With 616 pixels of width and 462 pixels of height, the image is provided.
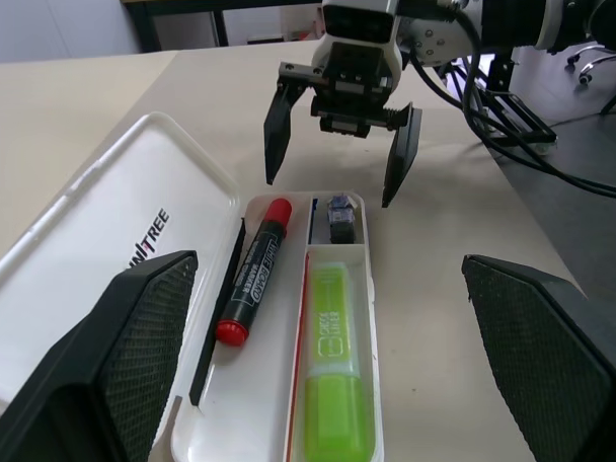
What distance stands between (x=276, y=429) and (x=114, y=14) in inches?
46.50

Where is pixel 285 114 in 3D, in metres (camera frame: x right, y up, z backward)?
(-0.016, 0.079, -0.272)

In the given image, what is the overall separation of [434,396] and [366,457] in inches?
1.79

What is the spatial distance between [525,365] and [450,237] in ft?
0.68

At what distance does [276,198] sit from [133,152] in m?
0.12

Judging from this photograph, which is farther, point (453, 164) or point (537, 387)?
point (453, 164)

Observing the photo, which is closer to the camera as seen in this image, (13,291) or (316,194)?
(13,291)

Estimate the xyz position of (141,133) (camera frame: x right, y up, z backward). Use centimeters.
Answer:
(-9.5, 5.6, -22.7)

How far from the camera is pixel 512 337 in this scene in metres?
0.08

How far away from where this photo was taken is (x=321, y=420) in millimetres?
174

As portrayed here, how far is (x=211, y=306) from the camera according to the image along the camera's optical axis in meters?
0.22

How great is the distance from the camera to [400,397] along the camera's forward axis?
186mm

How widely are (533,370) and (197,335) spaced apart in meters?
0.17

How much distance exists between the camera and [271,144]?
0.27 m

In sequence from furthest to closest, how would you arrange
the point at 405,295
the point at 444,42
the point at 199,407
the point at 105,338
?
the point at 444,42
the point at 405,295
the point at 199,407
the point at 105,338

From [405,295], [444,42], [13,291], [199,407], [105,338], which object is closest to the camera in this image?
[105,338]

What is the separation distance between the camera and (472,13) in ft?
0.94

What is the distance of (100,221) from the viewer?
0.18 meters

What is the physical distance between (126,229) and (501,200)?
25.9 cm

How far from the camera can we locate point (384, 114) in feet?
0.94

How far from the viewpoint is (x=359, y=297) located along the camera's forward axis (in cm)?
23.3

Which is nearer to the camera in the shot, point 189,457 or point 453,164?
point 189,457

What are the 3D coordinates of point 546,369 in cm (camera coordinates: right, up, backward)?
(4.1, -2.4, -6.8)
